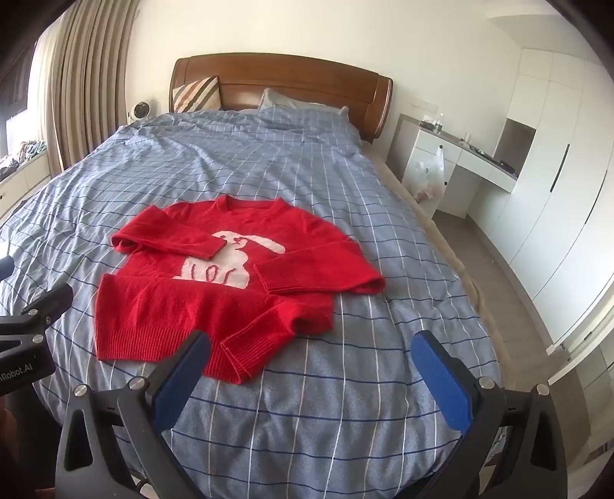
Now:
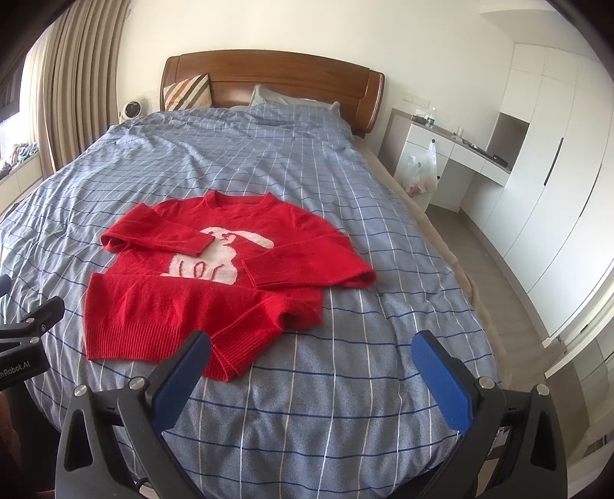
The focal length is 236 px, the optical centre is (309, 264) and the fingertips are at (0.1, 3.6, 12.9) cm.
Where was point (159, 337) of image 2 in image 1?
[171, 340]
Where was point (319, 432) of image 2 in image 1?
[328, 435]
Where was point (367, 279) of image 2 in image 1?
[376, 285]
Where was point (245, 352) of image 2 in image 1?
[258, 356]
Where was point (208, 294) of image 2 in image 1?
[221, 298]
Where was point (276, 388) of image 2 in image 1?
[287, 391]
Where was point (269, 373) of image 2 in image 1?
[281, 376]
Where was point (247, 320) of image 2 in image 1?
[259, 324]
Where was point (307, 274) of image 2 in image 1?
[318, 280]
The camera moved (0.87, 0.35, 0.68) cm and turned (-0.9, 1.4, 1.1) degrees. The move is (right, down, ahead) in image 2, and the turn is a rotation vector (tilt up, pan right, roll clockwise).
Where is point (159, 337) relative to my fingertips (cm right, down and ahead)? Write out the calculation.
In image 1: (171, 340)
Lens distortion: too large to triangulate
Depth by eye ≈ 23.1 cm
Right of the camera ≈ -18.1 cm
Down from the camera ≈ 8.9 cm
Offset = (right, down, depth) - fingertips = (-18.1, 8.9, 23.1) - (0.1, 3.6, 12.9) = (-18.2, 5.3, 10.2) cm
If I closed now, would that point be between the fingertips? no
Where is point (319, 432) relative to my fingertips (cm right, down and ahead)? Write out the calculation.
In image 1: (328, 435)
Lens distortion: too large to triangulate
Depth by eye ≈ 21.5 cm
Right of the camera ≈ 1.1 cm
Down from the camera ≈ 18.9 cm
Offset = (right, down, depth) - fingertips = (1.1, 18.9, 21.5) - (0.1, 3.6, 12.9) = (1.0, 15.3, 8.6) cm
If I closed now, would that point be between the fingertips? no
